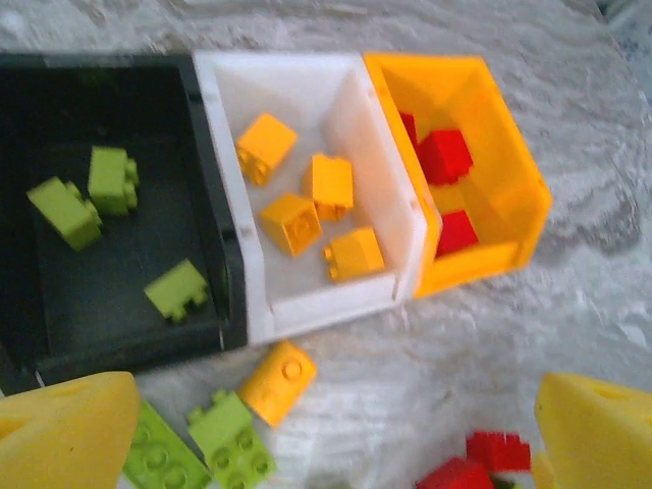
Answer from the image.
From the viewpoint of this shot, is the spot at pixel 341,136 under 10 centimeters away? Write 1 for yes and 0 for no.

0

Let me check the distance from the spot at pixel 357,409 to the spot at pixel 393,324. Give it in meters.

0.07 meters

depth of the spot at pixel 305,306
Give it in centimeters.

25 centimeters

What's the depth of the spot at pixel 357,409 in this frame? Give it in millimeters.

283 millimeters

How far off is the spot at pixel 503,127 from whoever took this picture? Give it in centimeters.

33 centimeters

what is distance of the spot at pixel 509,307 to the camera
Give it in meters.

0.36 meters

